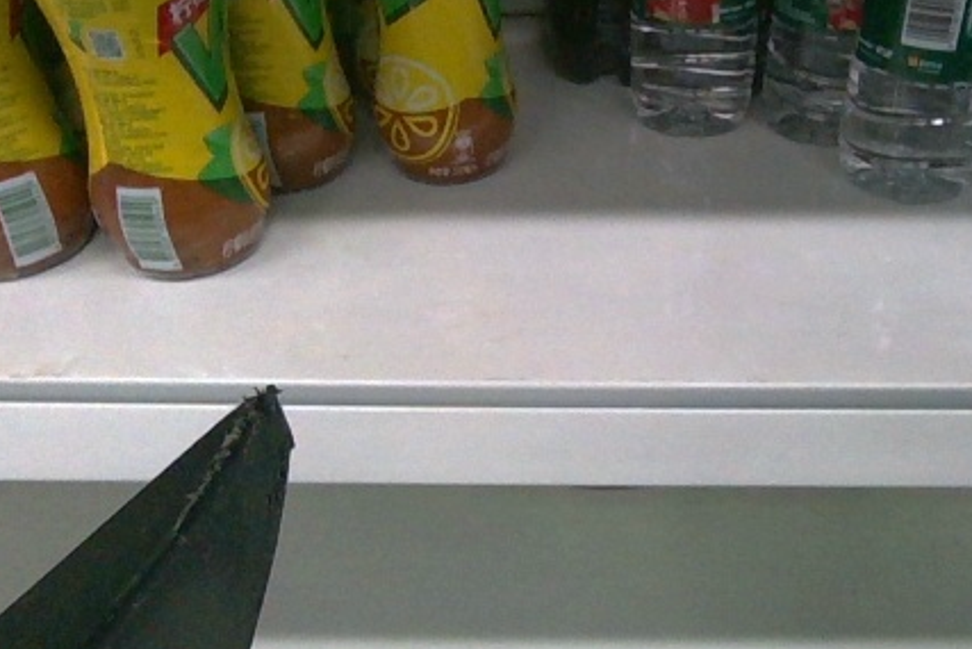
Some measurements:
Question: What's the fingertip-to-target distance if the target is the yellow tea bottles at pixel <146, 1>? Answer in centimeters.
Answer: 27.2

